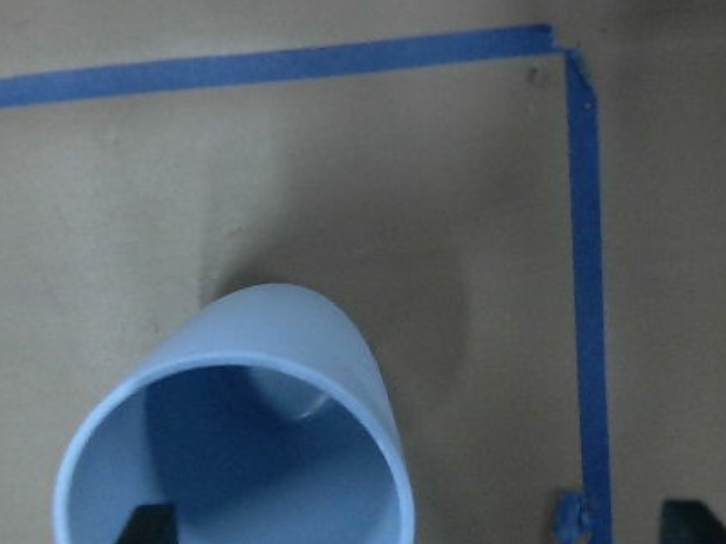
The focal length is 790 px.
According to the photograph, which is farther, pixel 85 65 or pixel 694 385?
pixel 694 385

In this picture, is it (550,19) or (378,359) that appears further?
(378,359)

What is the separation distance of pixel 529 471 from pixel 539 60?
0.145m

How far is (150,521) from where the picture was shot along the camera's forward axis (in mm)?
139

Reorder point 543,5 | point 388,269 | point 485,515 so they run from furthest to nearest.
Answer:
point 485,515 > point 388,269 > point 543,5

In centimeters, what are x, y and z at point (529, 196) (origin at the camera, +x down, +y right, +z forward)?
(-2.5, 5.5, 26.1)

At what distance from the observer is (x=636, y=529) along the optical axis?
0.294 meters

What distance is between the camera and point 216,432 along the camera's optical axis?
0.260 meters

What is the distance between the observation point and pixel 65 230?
0.868ft

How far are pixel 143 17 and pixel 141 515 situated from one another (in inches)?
6.51

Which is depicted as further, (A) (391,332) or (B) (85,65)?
(A) (391,332)

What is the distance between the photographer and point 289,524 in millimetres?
237

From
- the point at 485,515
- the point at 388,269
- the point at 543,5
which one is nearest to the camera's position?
the point at 543,5

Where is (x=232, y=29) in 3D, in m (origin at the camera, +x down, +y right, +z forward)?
(-0.077, -0.042, 0.247)

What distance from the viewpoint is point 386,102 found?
25.3cm

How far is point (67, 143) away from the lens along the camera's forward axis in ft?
0.842

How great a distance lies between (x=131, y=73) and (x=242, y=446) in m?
0.127

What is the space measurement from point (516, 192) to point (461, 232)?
0.022m

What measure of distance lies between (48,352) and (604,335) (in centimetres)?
19.3

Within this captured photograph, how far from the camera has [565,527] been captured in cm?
29.1

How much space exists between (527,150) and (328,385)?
12.1 centimetres

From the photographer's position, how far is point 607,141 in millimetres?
256

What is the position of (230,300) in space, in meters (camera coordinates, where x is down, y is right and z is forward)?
(0.009, -0.042, 0.251)
